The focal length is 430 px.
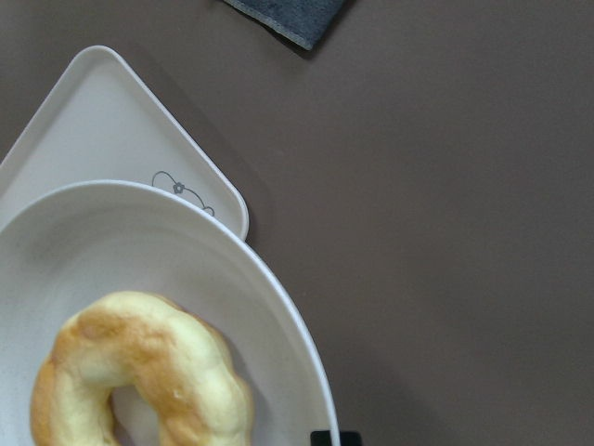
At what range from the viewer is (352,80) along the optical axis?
302 millimetres

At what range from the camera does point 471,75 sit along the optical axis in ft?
0.912

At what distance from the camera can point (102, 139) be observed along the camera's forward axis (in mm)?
372

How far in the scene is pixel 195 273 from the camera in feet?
0.597

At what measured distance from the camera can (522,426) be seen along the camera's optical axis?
0.914 feet

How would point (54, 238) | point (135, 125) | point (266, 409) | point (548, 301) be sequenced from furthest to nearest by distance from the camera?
point (135, 125)
point (548, 301)
point (54, 238)
point (266, 409)

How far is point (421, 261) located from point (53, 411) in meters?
0.226

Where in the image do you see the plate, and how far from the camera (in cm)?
[186,241], 18.0 cm

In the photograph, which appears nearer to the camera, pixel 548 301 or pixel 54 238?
pixel 54 238

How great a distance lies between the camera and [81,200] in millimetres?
185

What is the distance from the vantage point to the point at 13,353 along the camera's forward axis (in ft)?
0.684

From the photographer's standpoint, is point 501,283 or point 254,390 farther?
point 501,283

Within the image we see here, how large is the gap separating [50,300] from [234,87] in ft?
0.659

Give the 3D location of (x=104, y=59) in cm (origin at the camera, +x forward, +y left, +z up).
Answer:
(36.7, 16.6, 13.9)

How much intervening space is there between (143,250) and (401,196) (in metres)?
0.178

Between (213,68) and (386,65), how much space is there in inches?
5.31

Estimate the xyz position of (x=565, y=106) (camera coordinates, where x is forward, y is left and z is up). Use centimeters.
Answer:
(26.2, -16.4, 7.1)

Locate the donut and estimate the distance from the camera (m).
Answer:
(148, 352), 0.168 m

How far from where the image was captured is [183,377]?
0.162m
